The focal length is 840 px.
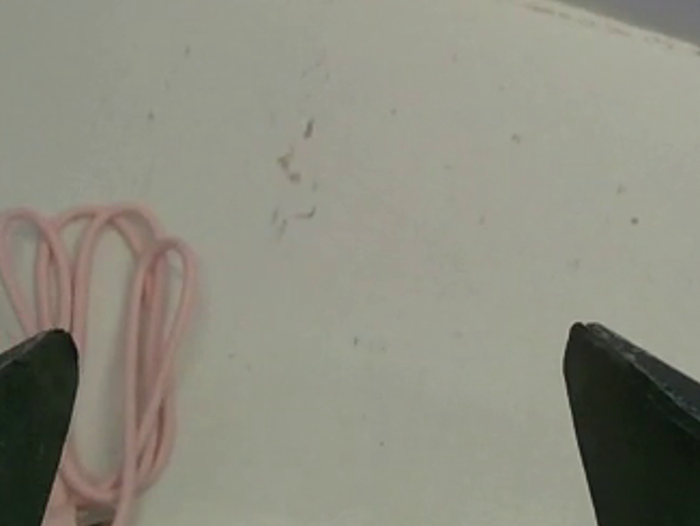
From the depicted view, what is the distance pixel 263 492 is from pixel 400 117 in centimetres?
28.1

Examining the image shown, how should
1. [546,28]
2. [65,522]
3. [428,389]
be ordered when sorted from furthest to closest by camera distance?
[546,28], [428,389], [65,522]

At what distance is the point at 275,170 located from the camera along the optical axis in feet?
1.82

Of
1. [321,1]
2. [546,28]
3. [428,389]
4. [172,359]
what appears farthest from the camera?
[546,28]

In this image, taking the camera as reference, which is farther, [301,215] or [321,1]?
[321,1]

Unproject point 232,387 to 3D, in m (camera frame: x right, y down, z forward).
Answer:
(-0.067, 0.071, 0.488)

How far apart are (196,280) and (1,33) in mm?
214

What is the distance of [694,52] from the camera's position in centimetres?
72.9

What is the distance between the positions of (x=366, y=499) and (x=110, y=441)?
144 millimetres

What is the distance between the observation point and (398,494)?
488mm

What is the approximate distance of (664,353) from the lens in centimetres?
58.1

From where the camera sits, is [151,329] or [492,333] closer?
[151,329]

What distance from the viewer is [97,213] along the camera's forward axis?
50.7 centimetres

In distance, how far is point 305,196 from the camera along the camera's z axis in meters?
0.55

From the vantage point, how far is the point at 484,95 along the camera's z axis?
0.64m

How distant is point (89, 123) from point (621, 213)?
1.266 feet

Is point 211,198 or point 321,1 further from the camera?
point 321,1

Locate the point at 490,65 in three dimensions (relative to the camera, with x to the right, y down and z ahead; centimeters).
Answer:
(11.2, -15.7, 65.3)

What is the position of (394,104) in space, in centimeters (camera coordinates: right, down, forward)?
(3.3, -11.7, 60.8)

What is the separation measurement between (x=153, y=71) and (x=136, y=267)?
0.478ft

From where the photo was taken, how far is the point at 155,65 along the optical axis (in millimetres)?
565

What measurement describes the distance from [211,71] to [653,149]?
13.94 inches

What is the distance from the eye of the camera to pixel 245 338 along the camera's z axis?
1.647 ft
